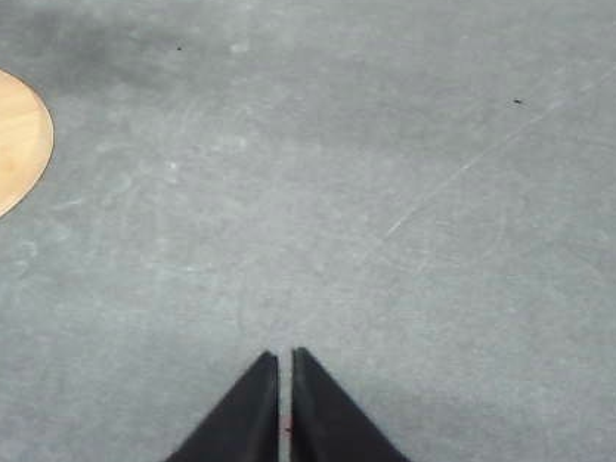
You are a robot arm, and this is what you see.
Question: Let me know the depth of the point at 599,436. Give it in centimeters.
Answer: 29.3 centimeters.

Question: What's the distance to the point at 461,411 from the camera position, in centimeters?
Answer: 29.6 centimeters.

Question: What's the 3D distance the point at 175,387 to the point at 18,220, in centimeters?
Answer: 13.2 centimeters.

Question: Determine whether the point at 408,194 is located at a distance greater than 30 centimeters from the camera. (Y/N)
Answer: Y.

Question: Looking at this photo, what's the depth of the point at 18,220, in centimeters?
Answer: 35.0 centimeters.

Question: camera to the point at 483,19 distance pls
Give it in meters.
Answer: 0.483 meters.

